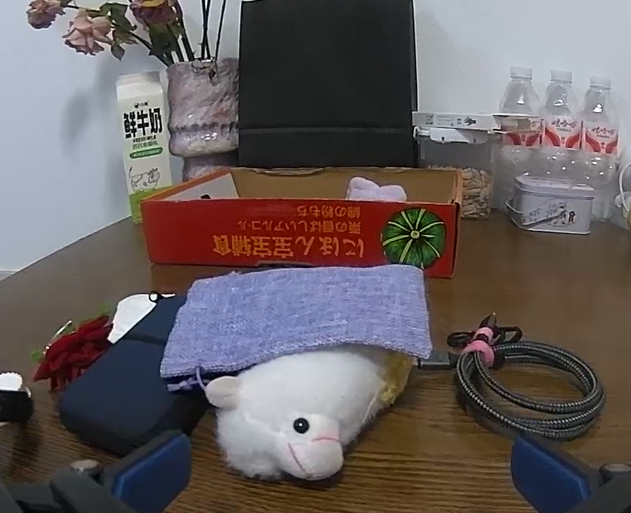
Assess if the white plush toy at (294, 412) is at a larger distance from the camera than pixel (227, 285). no
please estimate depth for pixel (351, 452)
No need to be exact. approximately 224 mm
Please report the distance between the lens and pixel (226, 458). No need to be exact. approximately 222 mm
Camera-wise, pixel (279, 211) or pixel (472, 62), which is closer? pixel (279, 211)
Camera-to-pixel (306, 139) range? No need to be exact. approximately 683 mm
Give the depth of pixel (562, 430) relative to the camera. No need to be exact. approximately 214 mm
